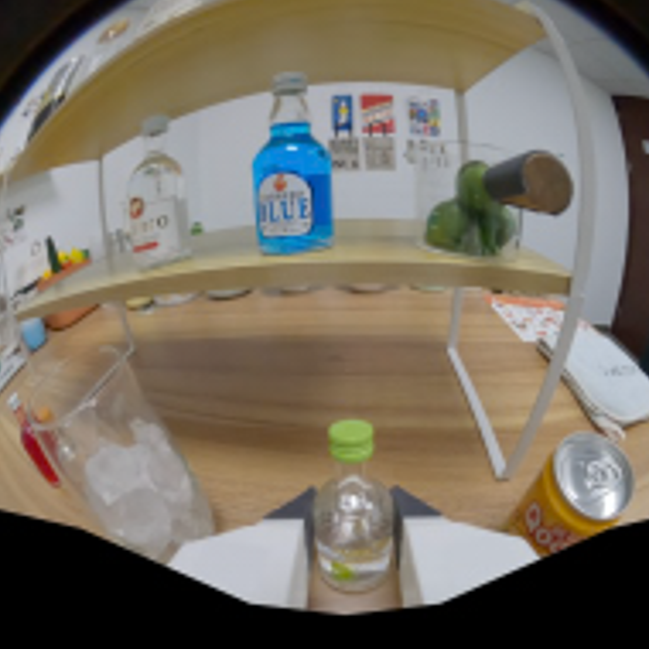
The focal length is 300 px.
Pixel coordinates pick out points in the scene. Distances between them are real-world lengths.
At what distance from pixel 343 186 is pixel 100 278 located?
1.799m

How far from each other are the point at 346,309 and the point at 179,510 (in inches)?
16.36

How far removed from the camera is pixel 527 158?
0.197 ft

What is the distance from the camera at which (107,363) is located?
0.116 meters

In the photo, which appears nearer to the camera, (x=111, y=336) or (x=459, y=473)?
(x=459, y=473)

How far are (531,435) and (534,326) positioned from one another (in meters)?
0.337

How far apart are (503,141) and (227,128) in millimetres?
1857

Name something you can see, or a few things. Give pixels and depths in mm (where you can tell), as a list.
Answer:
- white shelf post (473, 394): 264 mm
- clear bottle (155, 203)
- wooden counter (288, 397): 292 mm
- green cap (350, 442)
- blue bottle (292, 175): 121 mm

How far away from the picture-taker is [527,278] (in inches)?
4.40

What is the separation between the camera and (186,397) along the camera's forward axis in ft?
0.978

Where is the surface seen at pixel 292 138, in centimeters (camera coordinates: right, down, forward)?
(-1.7, -8.8, 12.0)

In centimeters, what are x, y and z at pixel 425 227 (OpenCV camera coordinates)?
(4.8, -4.8, 13.5)

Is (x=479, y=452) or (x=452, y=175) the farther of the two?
(x=479, y=452)

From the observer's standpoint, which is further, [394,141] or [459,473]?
[394,141]

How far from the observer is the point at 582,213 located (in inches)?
3.49

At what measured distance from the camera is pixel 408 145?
1576mm

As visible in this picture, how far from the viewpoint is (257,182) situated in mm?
129

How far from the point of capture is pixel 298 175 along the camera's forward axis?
12.1 cm
